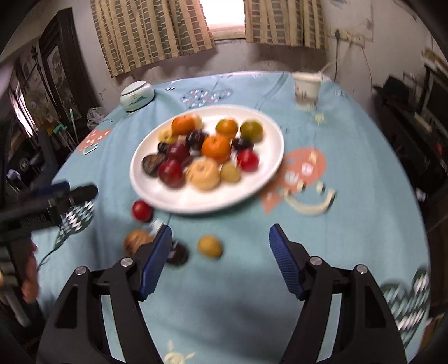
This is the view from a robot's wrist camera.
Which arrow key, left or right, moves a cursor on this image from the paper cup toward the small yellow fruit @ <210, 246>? left
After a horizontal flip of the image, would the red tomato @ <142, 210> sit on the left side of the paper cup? no
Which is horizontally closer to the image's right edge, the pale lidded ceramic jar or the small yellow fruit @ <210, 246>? the small yellow fruit
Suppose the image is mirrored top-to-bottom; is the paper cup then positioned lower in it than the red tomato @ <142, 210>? yes
